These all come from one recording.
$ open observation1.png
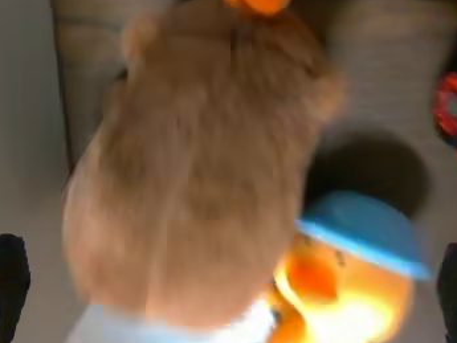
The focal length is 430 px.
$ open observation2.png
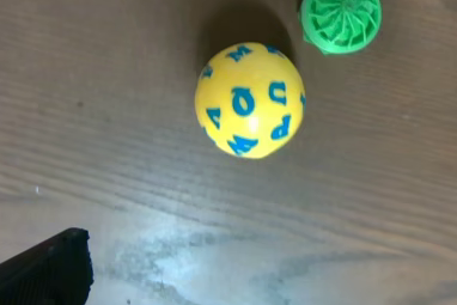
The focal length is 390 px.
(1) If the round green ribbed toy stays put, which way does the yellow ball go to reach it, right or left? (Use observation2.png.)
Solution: right
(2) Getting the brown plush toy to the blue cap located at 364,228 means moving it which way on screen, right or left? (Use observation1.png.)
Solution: right
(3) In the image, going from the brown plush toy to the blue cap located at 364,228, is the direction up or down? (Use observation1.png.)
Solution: down
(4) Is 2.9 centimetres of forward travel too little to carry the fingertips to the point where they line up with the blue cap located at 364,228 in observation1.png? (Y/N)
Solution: Y
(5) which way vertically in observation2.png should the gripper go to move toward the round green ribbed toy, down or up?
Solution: up
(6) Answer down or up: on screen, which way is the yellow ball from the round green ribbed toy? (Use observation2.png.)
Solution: down
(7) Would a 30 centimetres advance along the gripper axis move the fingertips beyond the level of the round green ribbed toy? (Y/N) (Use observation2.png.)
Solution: Y
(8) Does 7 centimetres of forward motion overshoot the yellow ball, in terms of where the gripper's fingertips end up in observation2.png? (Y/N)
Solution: N
